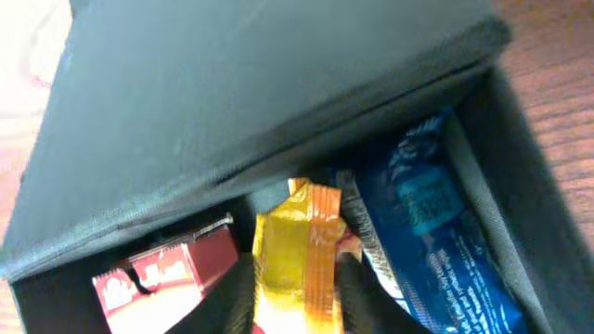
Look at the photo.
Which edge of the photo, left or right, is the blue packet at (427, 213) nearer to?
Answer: Right.
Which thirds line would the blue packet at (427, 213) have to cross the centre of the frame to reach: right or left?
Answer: Left.
